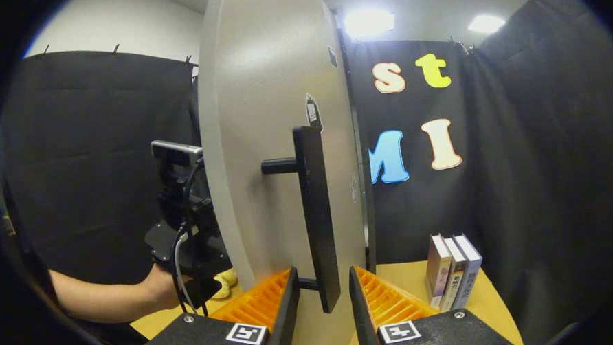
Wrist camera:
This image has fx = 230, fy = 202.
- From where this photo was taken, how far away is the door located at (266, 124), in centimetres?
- 13.8 centimetres
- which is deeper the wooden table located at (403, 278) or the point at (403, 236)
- the point at (403, 236)
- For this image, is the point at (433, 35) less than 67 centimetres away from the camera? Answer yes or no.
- no
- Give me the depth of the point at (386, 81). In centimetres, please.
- 113.8 centimetres
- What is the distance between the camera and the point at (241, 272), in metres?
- 0.112 metres
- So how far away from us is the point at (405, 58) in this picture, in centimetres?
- 115.5 centimetres
